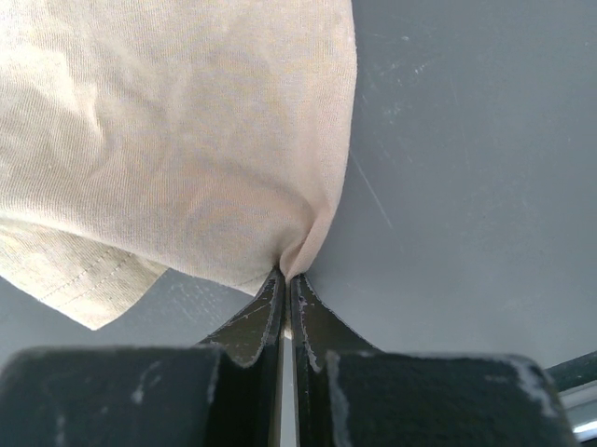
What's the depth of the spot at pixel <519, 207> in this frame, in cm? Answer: 13.8 centimeters from the camera.
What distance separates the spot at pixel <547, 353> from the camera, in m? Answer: That's 0.161 meters.
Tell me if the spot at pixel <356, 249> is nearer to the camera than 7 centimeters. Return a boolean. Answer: false
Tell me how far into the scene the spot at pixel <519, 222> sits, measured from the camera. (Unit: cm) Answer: I'd estimate 14.0 centimeters.
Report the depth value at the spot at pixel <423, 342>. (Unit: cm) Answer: The depth is 16.3 centimeters.
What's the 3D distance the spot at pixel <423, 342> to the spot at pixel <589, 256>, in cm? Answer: Roughly 7.4 centimeters in a straight line.
